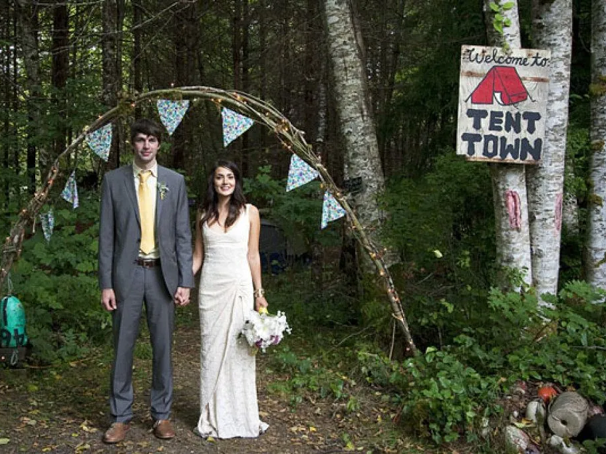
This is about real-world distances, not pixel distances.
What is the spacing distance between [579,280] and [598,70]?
6.03 feet

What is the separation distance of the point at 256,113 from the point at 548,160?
7.89 ft

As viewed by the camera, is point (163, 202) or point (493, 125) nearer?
point (163, 202)

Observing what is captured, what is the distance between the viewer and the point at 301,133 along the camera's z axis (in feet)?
15.9

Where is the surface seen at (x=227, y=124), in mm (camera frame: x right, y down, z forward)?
(-545, -736, 4623)

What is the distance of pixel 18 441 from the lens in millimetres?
4176

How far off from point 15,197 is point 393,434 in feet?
20.5

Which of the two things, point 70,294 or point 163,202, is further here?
point 70,294

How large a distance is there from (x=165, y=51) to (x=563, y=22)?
445 inches

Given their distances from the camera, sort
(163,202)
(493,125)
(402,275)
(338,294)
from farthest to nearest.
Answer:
(338,294)
(402,275)
(493,125)
(163,202)

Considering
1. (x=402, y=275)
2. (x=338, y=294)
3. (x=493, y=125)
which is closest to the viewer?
(x=493, y=125)

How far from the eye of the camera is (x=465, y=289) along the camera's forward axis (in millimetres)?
5645

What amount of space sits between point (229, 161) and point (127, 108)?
0.83m

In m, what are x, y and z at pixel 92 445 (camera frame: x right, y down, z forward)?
(-1.35, 1.40, 4.12)

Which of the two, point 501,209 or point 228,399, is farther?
point 501,209

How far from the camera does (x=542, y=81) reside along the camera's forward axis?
5107 millimetres

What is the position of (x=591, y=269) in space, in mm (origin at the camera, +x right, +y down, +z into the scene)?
(2508, 370, 5654)

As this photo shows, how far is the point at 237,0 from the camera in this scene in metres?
14.0

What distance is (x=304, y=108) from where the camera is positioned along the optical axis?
1311 centimetres

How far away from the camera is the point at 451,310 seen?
205 inches

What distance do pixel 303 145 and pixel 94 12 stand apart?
9575 millimetres

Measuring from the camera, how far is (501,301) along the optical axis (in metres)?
4.83

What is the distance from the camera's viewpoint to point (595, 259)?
5.62 metres
